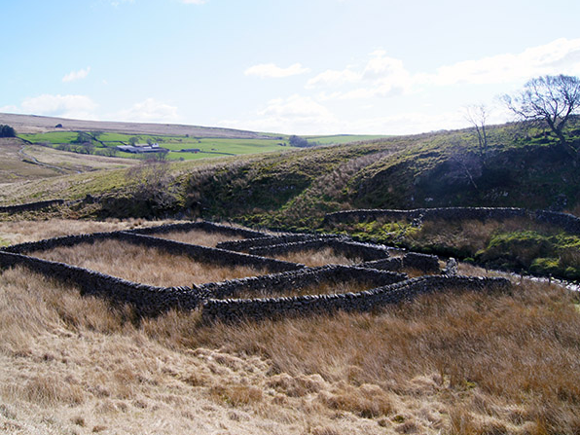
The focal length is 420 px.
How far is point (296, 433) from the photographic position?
7490 mm

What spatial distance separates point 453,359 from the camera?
1021 cm

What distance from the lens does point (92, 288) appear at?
56.2ft

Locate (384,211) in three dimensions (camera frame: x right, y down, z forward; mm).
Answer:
(8074, -496, 35591)

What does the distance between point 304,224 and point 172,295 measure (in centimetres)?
2502

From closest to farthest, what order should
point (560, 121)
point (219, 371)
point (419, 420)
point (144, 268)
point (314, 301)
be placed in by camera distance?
1. point (419, 420)
2. point (219, 371)
3. point (314, 301)
4. point (144, 268)
5. point (560, 121)

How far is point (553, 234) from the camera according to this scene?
24.6m

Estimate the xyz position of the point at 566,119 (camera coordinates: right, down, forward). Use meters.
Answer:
(27.57, -9.79, 41.72)

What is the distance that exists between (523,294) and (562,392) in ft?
27.8

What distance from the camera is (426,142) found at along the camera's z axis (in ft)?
178

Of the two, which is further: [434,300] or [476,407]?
[434,300]

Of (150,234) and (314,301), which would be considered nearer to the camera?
(314,301)

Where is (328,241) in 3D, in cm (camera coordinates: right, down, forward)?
(239, 152, 2605)

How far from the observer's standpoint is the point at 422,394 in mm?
8892

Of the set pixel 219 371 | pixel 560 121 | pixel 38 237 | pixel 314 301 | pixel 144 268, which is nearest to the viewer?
pixel 219 371

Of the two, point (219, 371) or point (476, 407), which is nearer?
point (476, 407)

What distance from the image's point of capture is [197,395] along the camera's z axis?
905 centimetres

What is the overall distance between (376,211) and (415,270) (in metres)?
15.5

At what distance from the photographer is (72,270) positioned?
1865 centimetres

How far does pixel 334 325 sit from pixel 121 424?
7012 mm

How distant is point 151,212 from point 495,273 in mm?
37619

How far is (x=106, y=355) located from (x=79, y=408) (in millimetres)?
3211

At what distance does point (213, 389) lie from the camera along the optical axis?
9.32m
